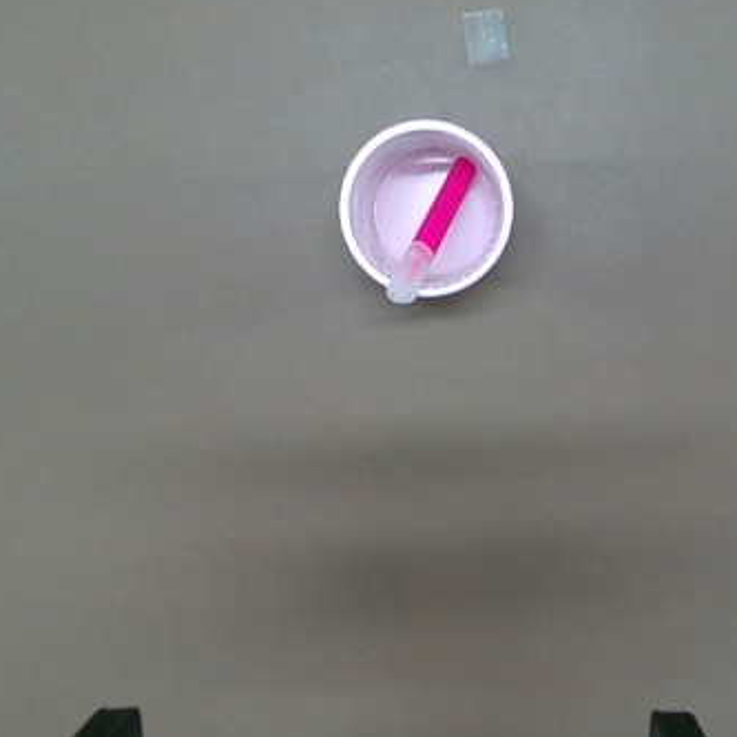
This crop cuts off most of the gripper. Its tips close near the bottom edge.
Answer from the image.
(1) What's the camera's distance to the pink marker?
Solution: About 0.48 meters
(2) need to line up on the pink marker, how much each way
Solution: Right by 0.01 meters and up by 0.16 meters
